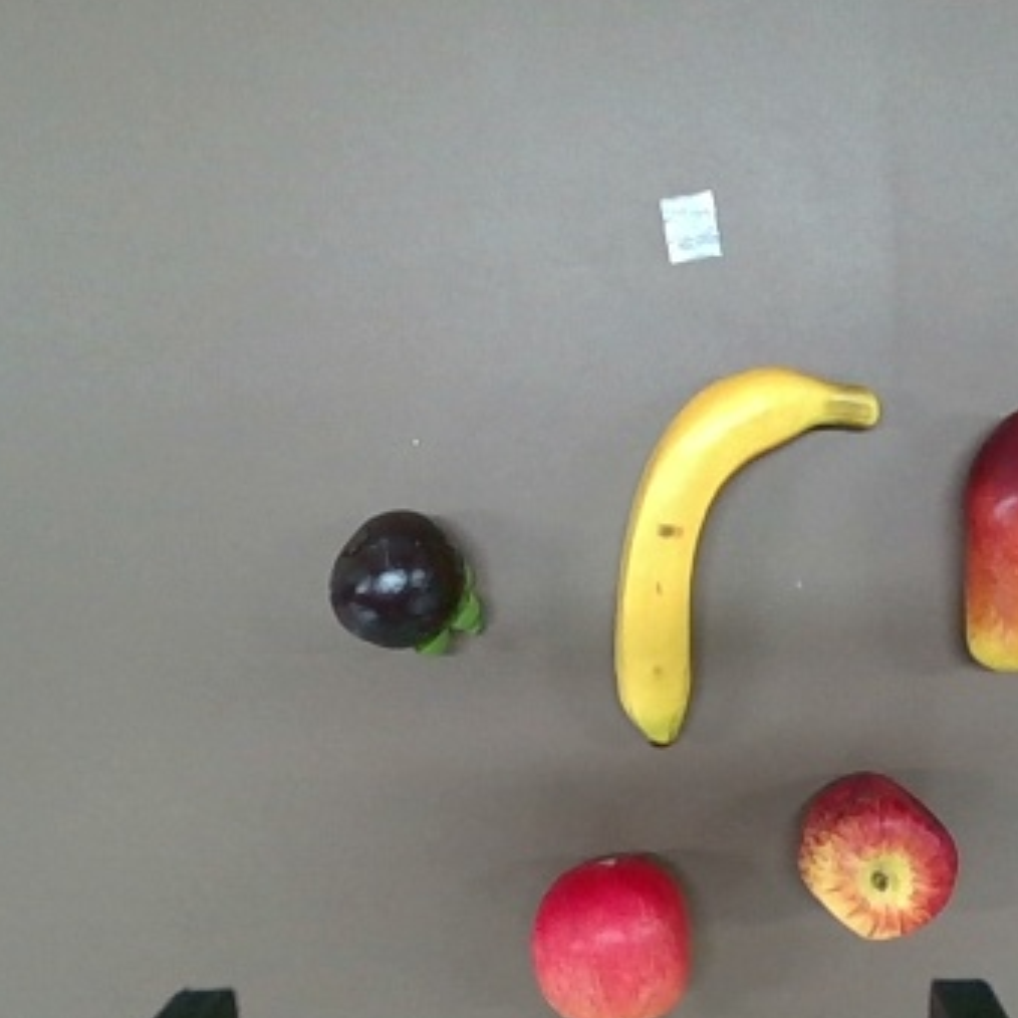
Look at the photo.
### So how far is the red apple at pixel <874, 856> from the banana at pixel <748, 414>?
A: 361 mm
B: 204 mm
B: 204 mm

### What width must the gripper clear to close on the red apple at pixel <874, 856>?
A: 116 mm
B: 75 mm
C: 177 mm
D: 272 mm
B: 75 mm

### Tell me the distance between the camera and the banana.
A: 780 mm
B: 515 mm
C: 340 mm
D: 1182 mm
B: 515 mm

